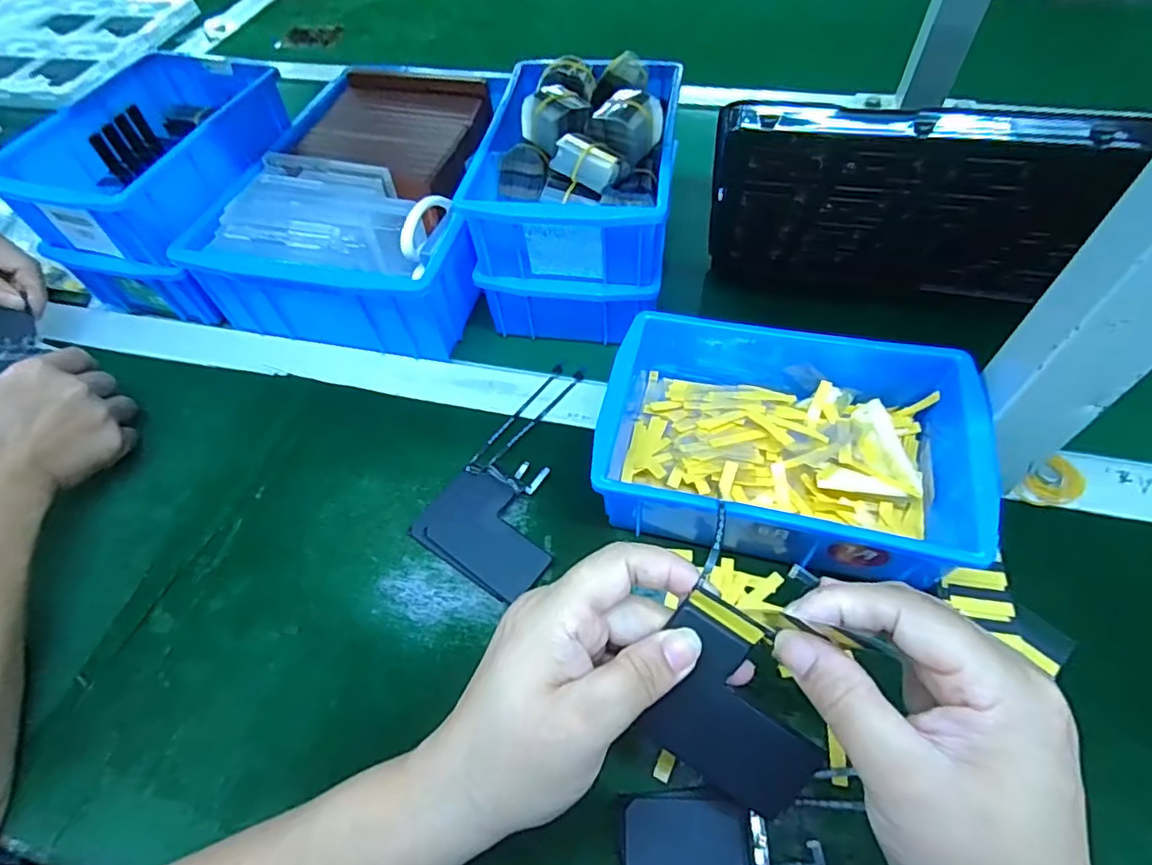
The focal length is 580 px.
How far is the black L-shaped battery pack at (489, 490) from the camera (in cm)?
38.9
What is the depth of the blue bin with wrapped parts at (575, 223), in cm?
42.0
